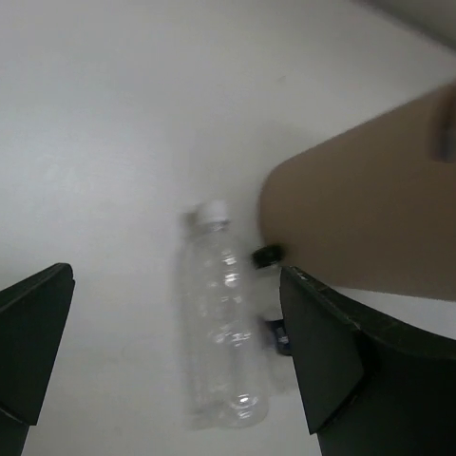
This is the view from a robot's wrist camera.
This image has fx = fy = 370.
**what depth is the bottle seen at <231, 391> at
In m, please.**
0.397

**Figure out the length of the bottle seen at <231, 391>. In m, please.**
0.242

